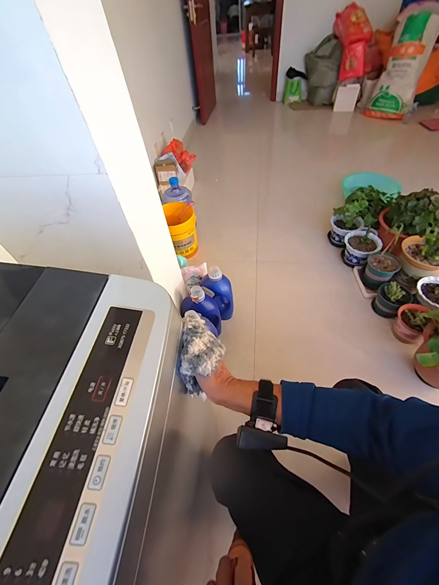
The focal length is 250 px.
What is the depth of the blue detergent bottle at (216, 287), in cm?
121.8
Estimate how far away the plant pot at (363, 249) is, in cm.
144.9
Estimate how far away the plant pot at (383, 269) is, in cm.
131.0
